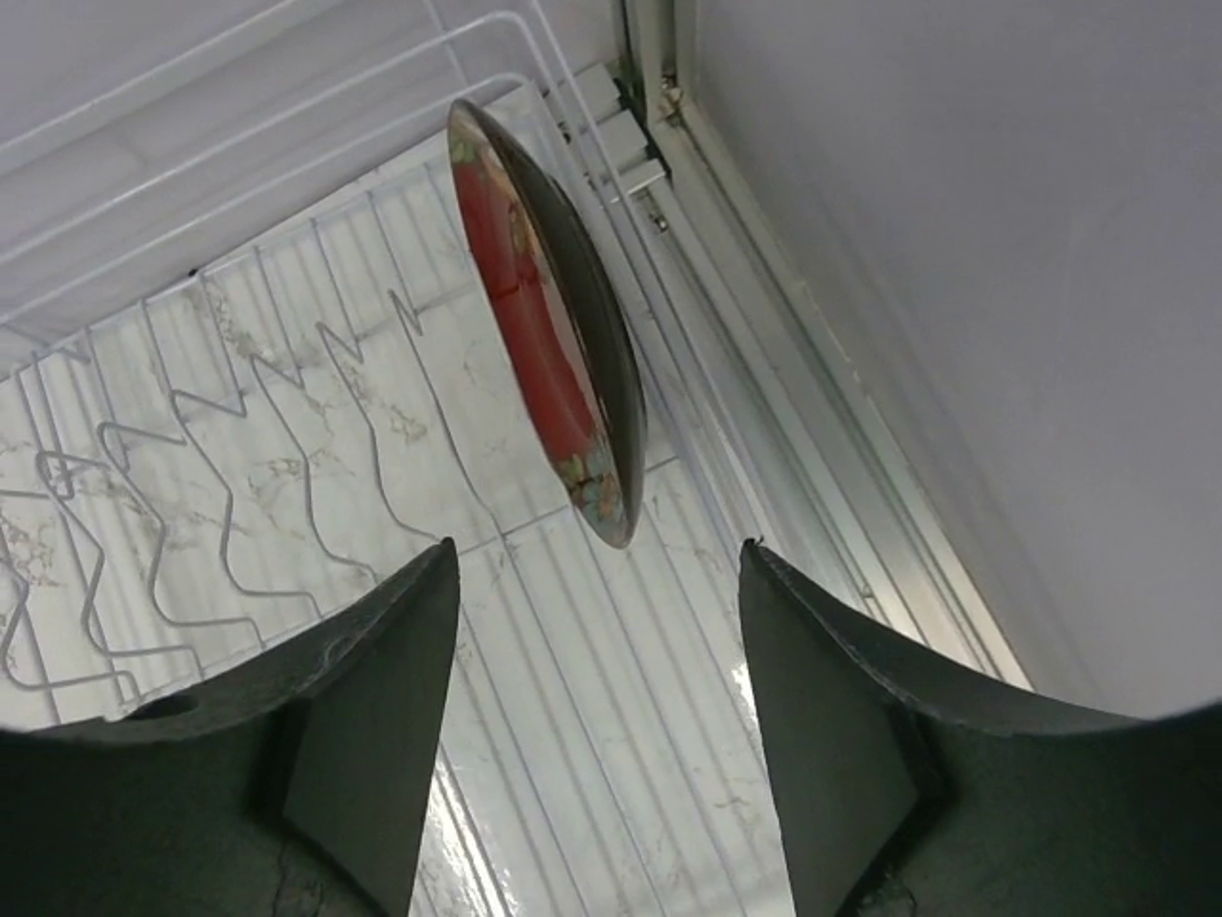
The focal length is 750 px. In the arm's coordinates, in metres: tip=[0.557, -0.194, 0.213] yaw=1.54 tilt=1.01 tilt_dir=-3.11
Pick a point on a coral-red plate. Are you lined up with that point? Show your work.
Coral-red plate: pixel (548, 291)
Spot straight below the gripper: (645, 567)
Gap right in the picture ≈ -0.017 m
Gap up in the picture ≈ 0.072 m
Picture right, in the arm's axes = (cos(yaw), sin(yaw)) = (cos(1.54), sin(1.54)) = (0.031, 1.000)
Picture up, in the arm's axes = (-sin(yaw), cos(yaw)) = (-1.000, 0.031)
Move = gap right × picture right + gap up × picture up = -0.017 × (0.031, 1.000) + 0.072 × (-1.000, 0.031) = (-0.073, -0.015) m
Target = tip + move = (0.557, -0.194) + (-0.073, -0.015) = (0.484, -0.209) m
Distance to move = √((-0.073)² + (-0.015)²) = 0.075 m
Lined up (within 0.02 m)? 0.075 ≥ 0.02, so no
